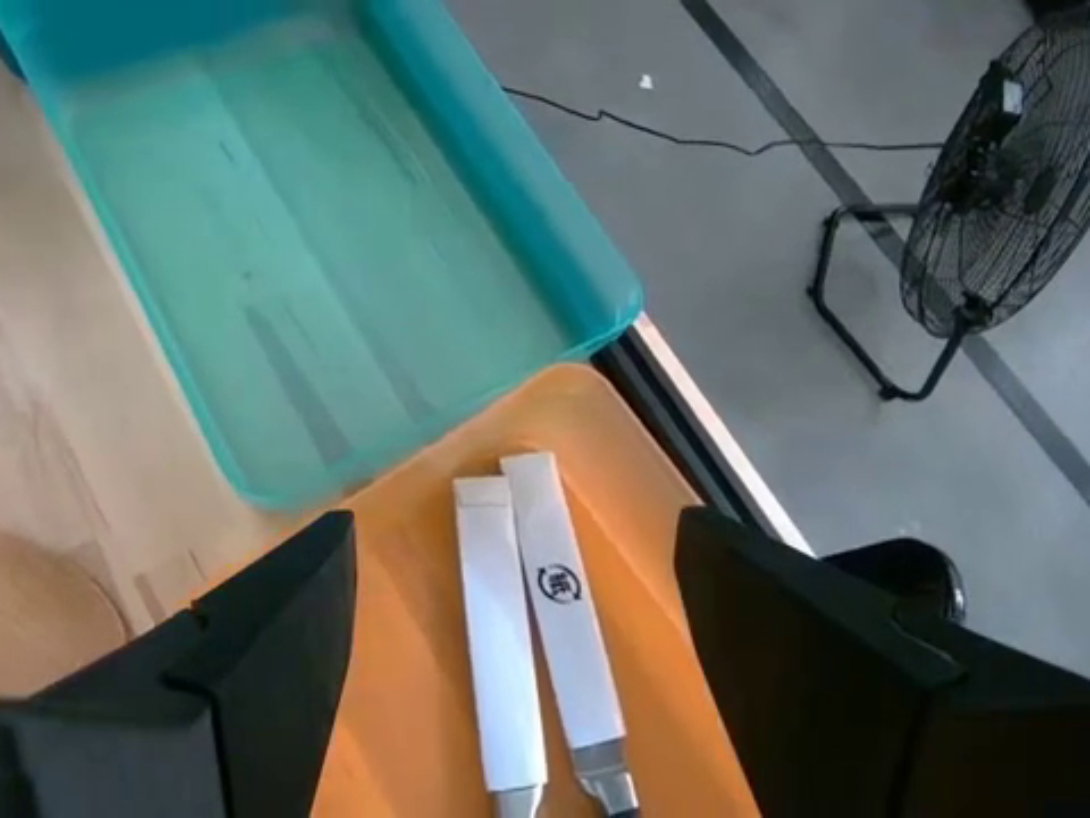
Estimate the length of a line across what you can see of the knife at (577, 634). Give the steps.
Real span ≈ 2.5 cm
Endpoints: (544, 644), (599, 629)
Span in pixels = sqrt((599 - 544)^2 + (644 - 629)^2) = 57 px
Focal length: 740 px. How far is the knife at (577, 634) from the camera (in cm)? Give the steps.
Distance = focal length * real span / span in pixels = 740 * 2.5 / 57 = 32.5 cm
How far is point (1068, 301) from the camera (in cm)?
165.9
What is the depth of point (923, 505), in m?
1.382
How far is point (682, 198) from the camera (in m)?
1.533
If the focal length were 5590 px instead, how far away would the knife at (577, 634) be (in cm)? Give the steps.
Distance = focal length * real span / span in pixels = 5590 * 2.5 / 57 = 245.2 cm
